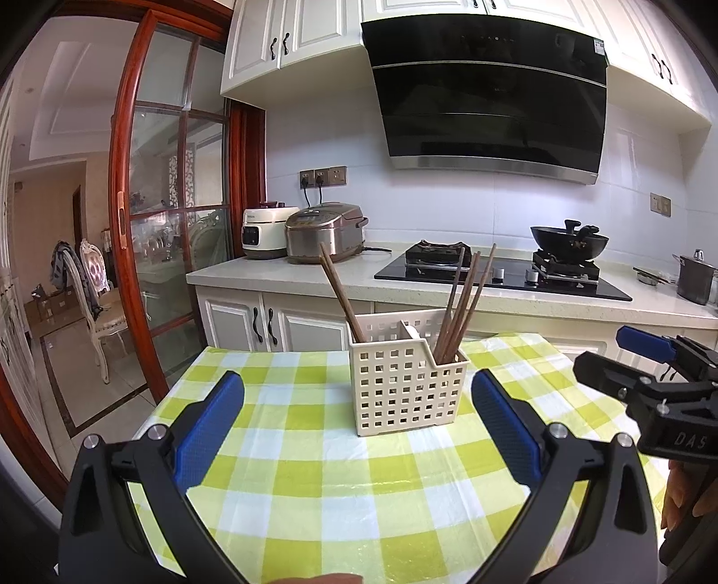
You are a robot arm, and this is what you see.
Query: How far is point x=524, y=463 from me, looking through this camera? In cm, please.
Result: 6.3 cm.
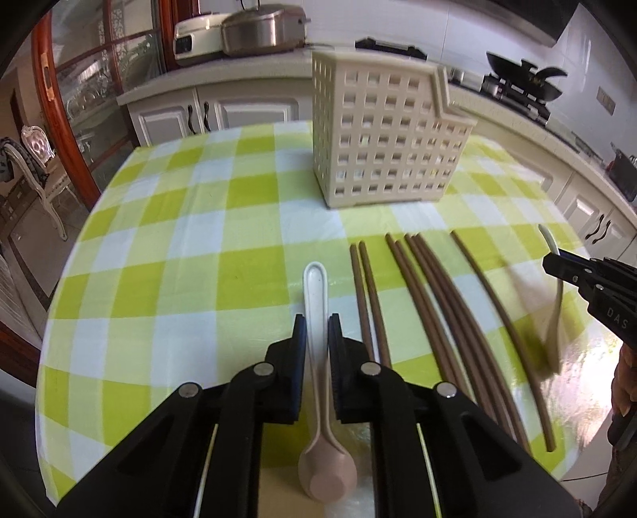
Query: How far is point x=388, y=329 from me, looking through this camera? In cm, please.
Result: 16.9 cm.
